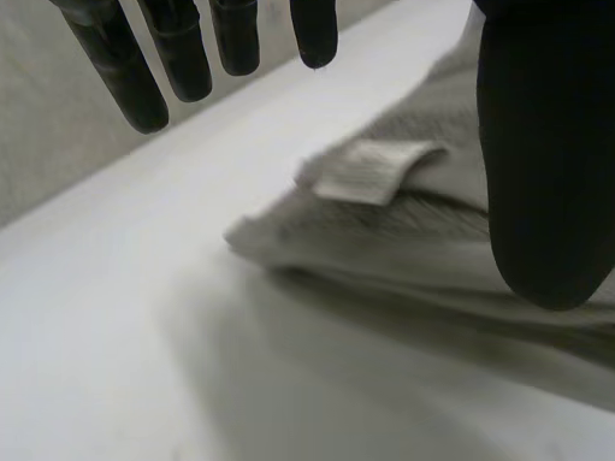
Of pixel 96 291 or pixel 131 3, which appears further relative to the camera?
pixel 131 3

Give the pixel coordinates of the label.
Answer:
(364, 170)

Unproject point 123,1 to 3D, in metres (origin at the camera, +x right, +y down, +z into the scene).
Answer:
(-0.223, -0.278, 0.569)

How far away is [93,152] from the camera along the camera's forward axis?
1.956 ft

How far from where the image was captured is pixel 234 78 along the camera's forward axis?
65.7 cm

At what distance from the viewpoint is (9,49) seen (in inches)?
20.76

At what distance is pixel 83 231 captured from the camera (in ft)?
1.62

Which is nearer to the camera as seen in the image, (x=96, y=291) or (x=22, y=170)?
(x=96, y=291)

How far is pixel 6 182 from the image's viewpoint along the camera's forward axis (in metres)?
0.56

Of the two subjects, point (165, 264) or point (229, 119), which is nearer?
point (165, 264)

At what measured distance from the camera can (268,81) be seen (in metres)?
0.65

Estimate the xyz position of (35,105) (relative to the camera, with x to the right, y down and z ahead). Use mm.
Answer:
(-317, -146, 553)

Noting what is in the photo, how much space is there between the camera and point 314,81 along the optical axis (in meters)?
0.60

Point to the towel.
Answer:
(419, 225)

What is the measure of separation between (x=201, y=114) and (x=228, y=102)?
0.128 ft

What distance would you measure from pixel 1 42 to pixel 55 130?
10.6 cm

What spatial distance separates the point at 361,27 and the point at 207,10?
0.769 feet

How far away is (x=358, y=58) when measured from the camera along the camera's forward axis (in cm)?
61.5
